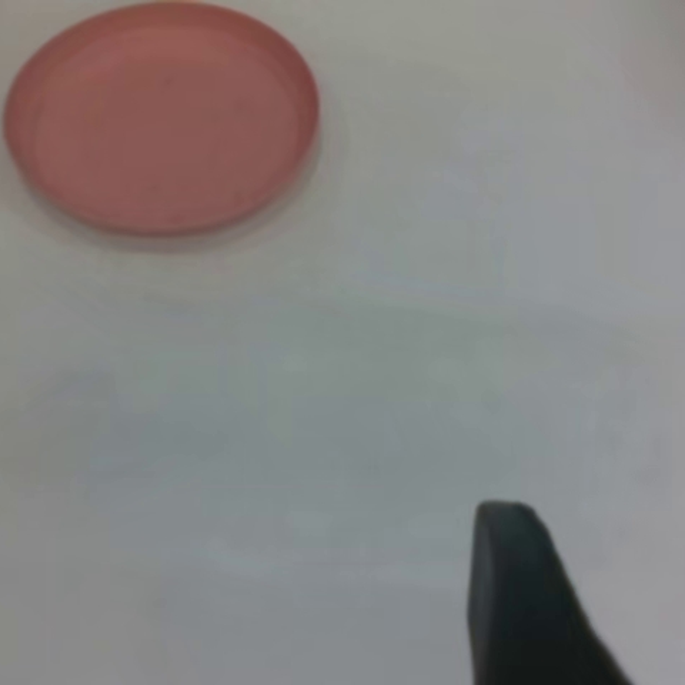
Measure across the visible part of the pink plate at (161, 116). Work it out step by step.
Real size ≈ 20.6 cm
Edge pixels: (3, 119), (317, 119)
Size in the image = 317 - 3 = 314 px
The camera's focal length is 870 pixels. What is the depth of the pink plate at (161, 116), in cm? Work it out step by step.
Distance from the camera = focal length · real size / size in the image = 870 · 20.6 / 314 = 57.1 cm
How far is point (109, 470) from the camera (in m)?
0.463
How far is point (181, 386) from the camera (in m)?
0.489
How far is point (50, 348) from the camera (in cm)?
50.1
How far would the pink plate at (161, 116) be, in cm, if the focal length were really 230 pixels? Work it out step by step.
Distance from the camera = focal length · real size / size in the image = 230 · 20.6 / 314 = 15.1 cm
